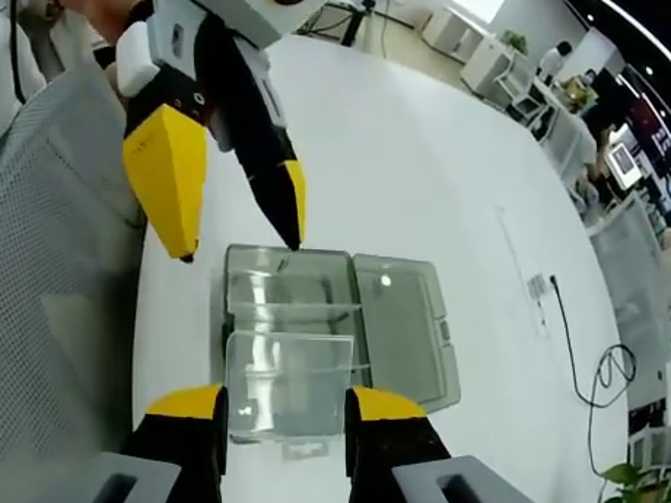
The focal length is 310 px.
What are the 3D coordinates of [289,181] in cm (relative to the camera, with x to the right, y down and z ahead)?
(-2.6, -4.1, 17.4)

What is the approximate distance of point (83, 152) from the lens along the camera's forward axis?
20.1 cm

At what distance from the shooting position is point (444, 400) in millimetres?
283

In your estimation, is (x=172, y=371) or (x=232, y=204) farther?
(x=232, y=204)

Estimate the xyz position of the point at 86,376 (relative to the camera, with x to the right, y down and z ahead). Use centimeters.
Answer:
(-19.5, 10.4, 17.2)

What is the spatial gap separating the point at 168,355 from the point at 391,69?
808 mm

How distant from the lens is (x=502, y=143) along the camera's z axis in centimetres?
76.7

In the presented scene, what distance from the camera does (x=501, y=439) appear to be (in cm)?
31.8

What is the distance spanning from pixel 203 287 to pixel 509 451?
1.485 ft

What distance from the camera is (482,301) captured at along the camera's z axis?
1.358 feet

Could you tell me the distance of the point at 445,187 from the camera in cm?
50.8

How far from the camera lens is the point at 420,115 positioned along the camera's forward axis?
61.7cm

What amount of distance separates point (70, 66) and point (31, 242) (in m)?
0.158

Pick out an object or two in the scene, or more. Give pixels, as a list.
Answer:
- clear plastic box [286, 293]
- clear divider [289, 378]
- grey mesh chair [25, 334]

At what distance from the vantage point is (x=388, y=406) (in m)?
0.092

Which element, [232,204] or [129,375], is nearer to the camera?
[129,375]

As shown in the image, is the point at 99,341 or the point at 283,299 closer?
the point at 99,341

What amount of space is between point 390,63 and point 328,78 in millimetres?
300
